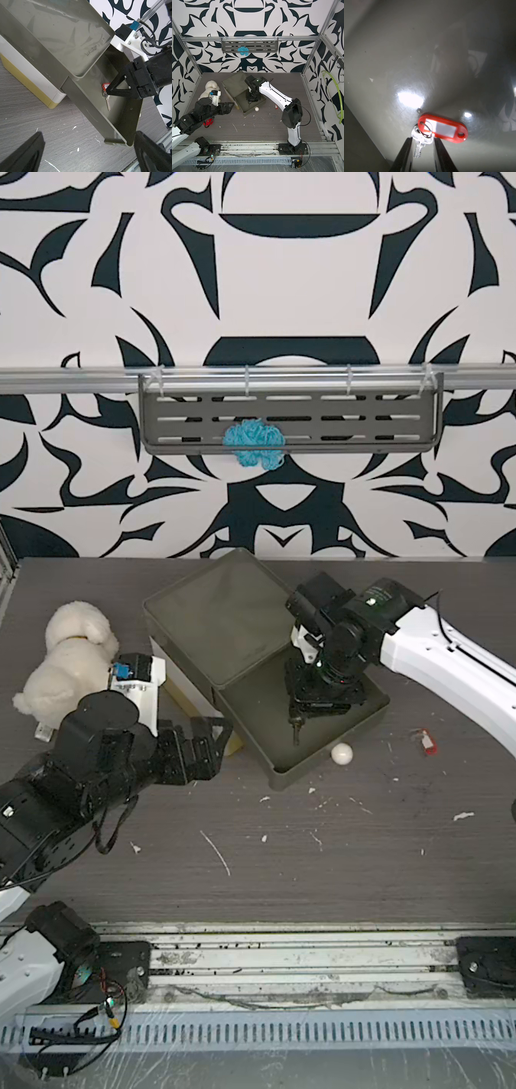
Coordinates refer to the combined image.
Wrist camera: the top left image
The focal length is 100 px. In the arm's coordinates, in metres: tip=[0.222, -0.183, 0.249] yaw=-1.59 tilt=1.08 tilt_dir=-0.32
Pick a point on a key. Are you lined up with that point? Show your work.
Key: pixel (107, 99)
Going straight down, the gripper lands at: (46, 141)
Offset right in the image ≈ 0.106 m
Offset up in the image ≈ 0.087 m
Image right, in the arm's axes = (cos(yaw), sin(yaw)) = (cos(-1.59), sin(-1.59)) = (-0.019, -1.000)
Image up, in the arm's axes = (-sin(yaw), cos(yaw)) = (1.000, -0.019)
Move = offset right * image right + offset up * image up = 0.106 * (-0.019, -1.000) + 0.087 * (1.000, -0.019) = (0.085, -0.108) m
Target = tip + move = (0.222, -0.183) + (0.085, -0.108) = (0.307, -0.291) m
Distance to move = sqrt(0.085^2 + (-0.108)^2) = 0.137 m
Lined up (within 0.02 m)? 0.137 >= 0.02, so no
